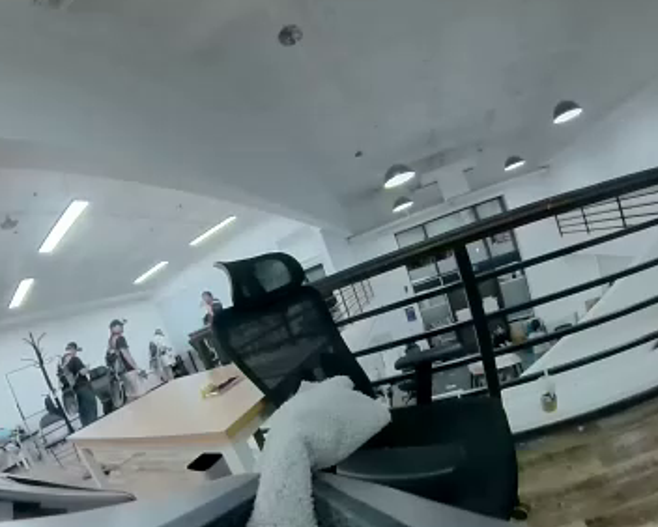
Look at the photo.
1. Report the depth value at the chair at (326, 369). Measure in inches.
32.3 in.
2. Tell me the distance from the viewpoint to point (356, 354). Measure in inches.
52.4 in.
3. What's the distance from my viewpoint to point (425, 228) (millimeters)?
6615 mm.
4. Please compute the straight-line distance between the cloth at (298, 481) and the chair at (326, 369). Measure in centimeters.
78.6 cm.
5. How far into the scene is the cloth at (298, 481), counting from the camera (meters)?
0.074 m.
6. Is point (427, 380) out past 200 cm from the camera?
No.
